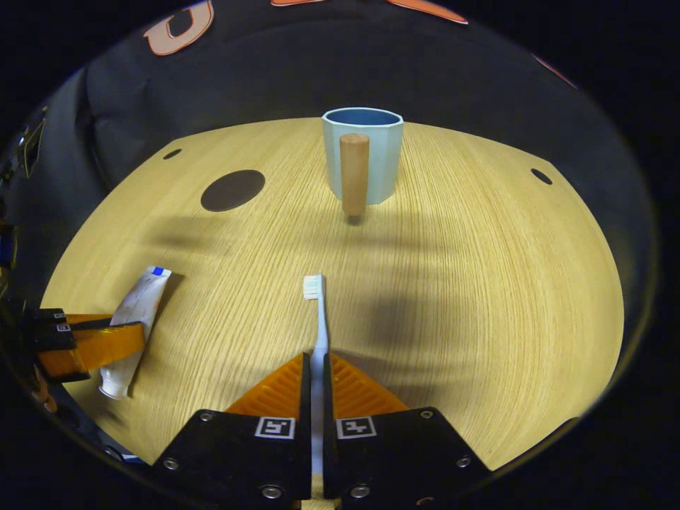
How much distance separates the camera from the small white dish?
I don't see a small white dish.
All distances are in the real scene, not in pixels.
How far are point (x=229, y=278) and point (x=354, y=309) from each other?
About 4.8 inches apart.
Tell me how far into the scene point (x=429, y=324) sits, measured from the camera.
About 6.7 inches.
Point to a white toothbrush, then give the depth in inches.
(x=319, y=318), 6.5 inches
